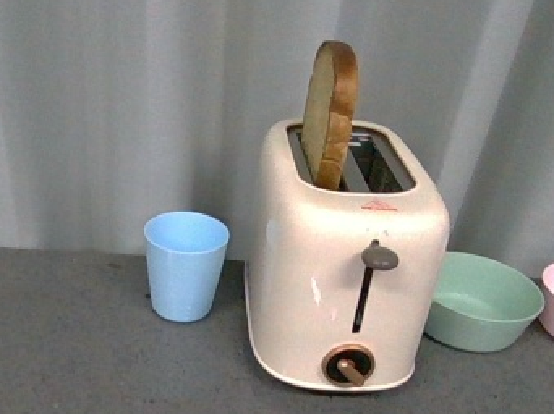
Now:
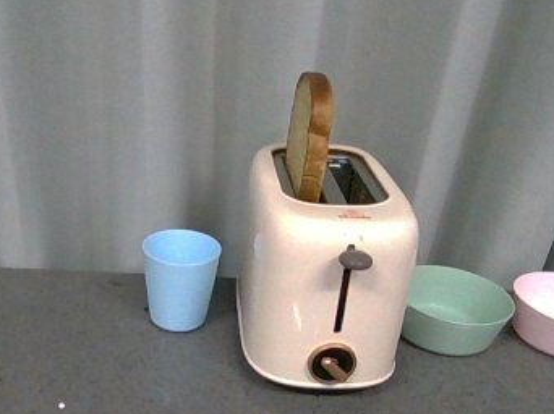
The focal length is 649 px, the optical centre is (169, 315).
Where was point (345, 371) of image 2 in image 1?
[362, 373]
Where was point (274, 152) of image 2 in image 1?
[289, 129]
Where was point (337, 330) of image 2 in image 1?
[356, 331]
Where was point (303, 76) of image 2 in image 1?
[324, 45]
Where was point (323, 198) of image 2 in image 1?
[343, 184]
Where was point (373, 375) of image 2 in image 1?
[392, 378]
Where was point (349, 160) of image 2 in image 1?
[370, 139]
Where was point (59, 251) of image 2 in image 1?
[55, 230]
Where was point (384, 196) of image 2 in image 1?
[411, 183]
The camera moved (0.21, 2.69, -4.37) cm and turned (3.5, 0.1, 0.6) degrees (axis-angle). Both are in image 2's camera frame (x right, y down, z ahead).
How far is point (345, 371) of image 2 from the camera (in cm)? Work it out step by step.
Same point in image 1: (362, 373)
Lens distortion: small
Corrected for the turn = (362, 373) rotated by (-3.5, -0.1, -0.6) degrees = (363, 411)
Shift in y = 411 − 371 = 40 px
Pixels from centre = 411 − 315 = 96 px
Depth = (focal length × move down − pixels from centre × move ahead) / shift = (649 × 2.69 − 96 × (-4.37)) / 40 = (1745.81 − (-419.52)) / 40 = 2165.33 / 40 = 54.1 cm
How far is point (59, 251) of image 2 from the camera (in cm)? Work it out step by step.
Same point in image 1: (55, 230)
Lens distortion: small
Corrected for the turn = (55, 230) rotated by (-3.5, -0.1, -0.6) degrees = (54, 271)
Shift in y = 271 − 251 = 20 px
Pixels from centre = 271 − 315 = -44 px
Depth = (focal length × move down − pixels from centre × move ahead) / shift = (649 × 2.69 − (-44) × (-4.37)) / 20 = (1745.81 − 192.28) / 20 = 1553.53 / 20 = 77.7 cm
